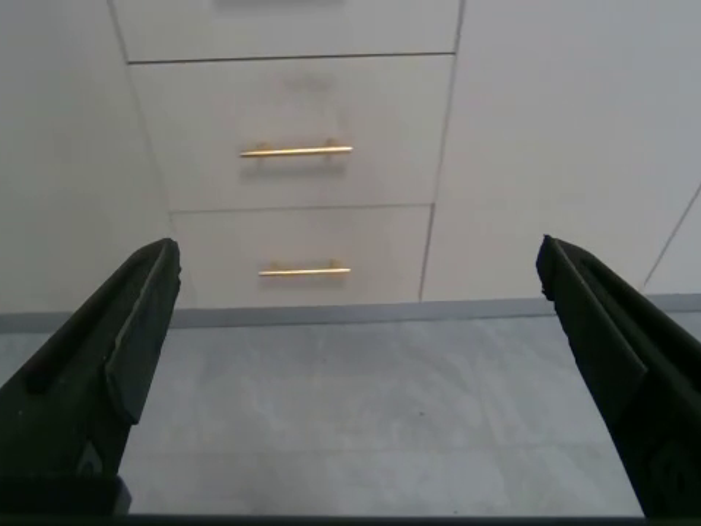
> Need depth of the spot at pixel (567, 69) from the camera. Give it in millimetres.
581 millimetres
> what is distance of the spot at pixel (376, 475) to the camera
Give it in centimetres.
72.2 centimetres
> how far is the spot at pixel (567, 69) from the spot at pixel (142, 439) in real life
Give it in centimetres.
82.3 centimetres
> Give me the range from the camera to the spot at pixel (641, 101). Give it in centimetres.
61.4 centimetres
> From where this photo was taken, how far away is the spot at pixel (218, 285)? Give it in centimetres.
79.8 centimetres
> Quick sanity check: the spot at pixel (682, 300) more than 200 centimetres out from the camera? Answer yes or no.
no
